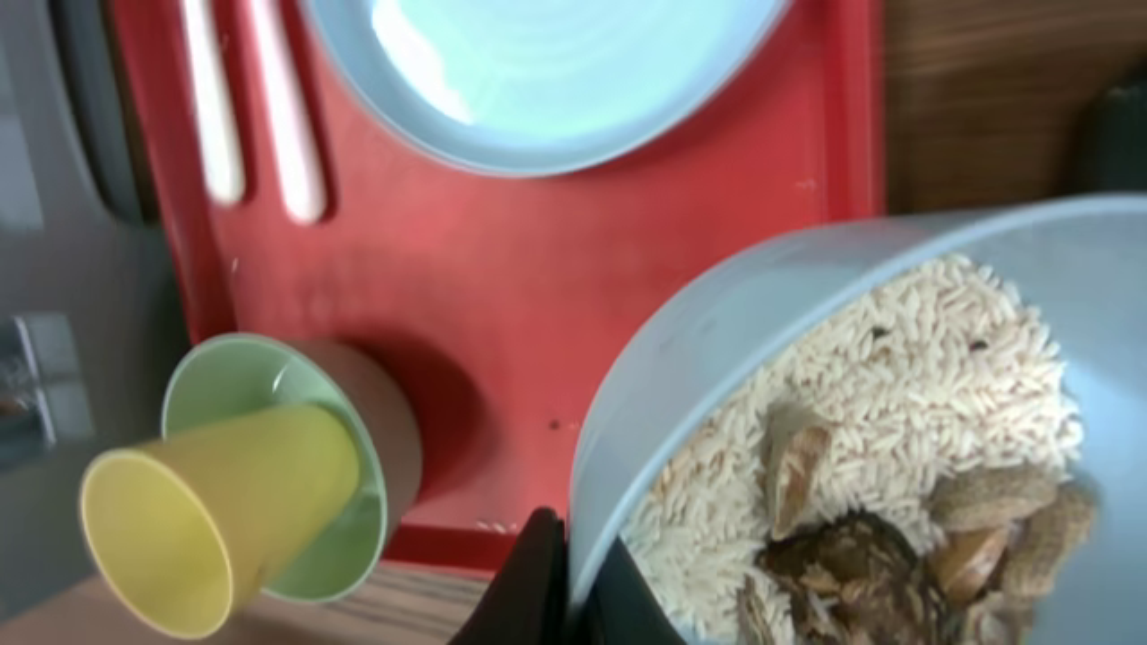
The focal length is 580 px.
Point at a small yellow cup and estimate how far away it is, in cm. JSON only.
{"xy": [208, 502], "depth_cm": 19.5}
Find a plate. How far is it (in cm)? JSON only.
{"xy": [524, 86], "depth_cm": 21.3}
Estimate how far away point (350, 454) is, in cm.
26.6
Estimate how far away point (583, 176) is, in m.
0.215
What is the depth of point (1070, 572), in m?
0.112
